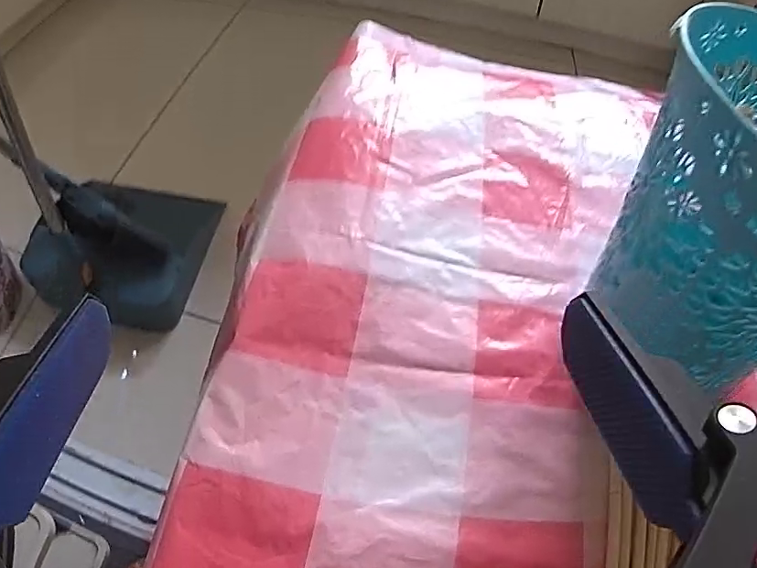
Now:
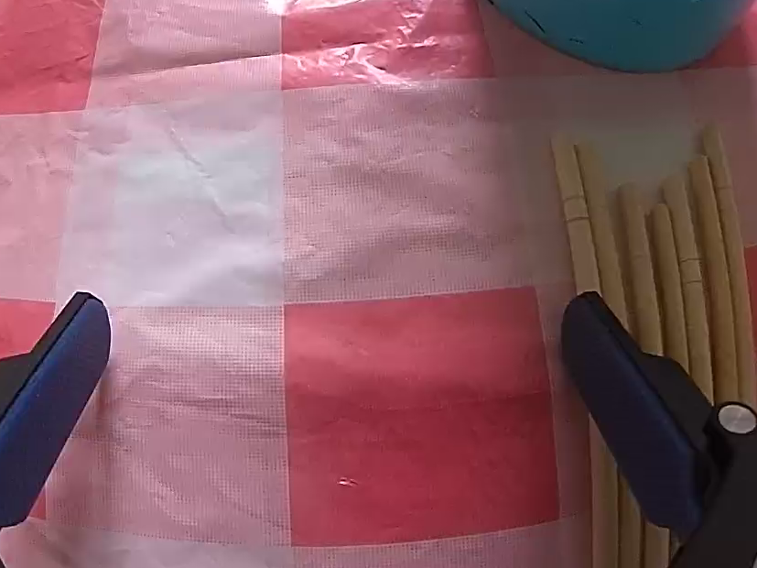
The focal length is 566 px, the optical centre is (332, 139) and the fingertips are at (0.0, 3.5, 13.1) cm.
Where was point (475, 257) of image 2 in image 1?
[557, 505]
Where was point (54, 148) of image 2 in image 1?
[324, 398]
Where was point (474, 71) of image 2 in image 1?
[574, 405]
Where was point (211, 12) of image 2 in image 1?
[433, 335]
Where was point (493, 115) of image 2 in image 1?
[579, 432]
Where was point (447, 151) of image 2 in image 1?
[552, 448]
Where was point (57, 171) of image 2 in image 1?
[326, 414]
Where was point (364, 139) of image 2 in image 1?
[513, 434]
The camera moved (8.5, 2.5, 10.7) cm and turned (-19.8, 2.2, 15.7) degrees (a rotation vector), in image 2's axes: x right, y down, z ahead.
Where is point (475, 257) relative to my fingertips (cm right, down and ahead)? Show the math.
In image 1: (557, 505)
Lens distortion: too large to triangulate
Depth ~ 12.5 cm
Right of the camera ~ 3.3 cm
Down from the camera ~ 2.7 cm
From the fingertips = (right, down, depth) - fingertips = (3.3, 2.7, 12.5) - (0.0, 3.5, 13.1) = (3.3, -0.8, -0.6) cm
Would closing now pinch that exact spot? maybe
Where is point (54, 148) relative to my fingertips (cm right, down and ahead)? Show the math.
In image 1: (324, 398)
Lens distortion: too large to triangulate
Depth ~ 14.4 cm
Right of the camera ~ -7.7 cm
Down from the camera ~ 0.2 cm
From the fingertips = (right, down, depth) - fingertips = (-7.7, 0.2, 14.4) - (0.0, 3.5, 13.1) = (-7.7, -3.3, 1.3) cm
Would closing now pinch that exact spot? no
